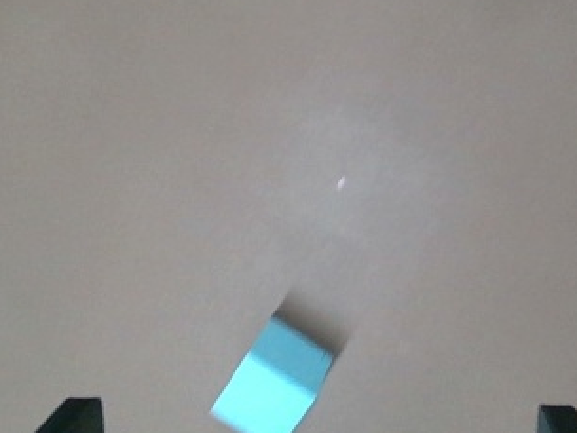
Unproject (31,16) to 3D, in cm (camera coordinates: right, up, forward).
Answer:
(-19.5, 15.3, 57.3)

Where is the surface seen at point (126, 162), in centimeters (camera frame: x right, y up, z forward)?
(-12.5, 4.3, 58.8)

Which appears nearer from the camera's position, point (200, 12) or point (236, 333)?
point (200, 12)

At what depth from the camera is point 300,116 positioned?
53.8 centimetres

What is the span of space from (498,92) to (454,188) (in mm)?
77

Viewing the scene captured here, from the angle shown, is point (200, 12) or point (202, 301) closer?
point (200, 12)

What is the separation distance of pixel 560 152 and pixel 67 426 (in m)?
0.43

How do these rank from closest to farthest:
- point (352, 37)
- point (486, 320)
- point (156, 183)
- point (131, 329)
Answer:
point (352, 37)
point (486, 320)
point (156, 183)
point (131, 329)

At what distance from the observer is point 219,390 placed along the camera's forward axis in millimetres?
628

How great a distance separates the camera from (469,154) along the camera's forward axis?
1.683 feet

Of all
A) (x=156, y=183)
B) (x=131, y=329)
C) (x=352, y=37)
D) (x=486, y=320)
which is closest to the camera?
(x=352, y=37)

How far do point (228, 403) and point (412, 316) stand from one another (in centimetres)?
15.0

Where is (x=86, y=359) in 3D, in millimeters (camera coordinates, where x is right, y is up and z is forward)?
(-170, -121, 655)

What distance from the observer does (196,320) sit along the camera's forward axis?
61.4 centimetres

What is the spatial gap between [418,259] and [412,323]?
0.173ft

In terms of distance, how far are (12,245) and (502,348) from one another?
0.41 meters

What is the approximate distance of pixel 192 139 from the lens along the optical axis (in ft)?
1.86

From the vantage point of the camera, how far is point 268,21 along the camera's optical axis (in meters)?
0.52

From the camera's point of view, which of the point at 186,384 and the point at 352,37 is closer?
the point at 352,37

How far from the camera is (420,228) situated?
0.54m

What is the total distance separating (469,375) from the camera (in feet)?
1.85

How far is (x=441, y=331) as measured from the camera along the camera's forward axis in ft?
1.83

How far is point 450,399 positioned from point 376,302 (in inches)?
3.82
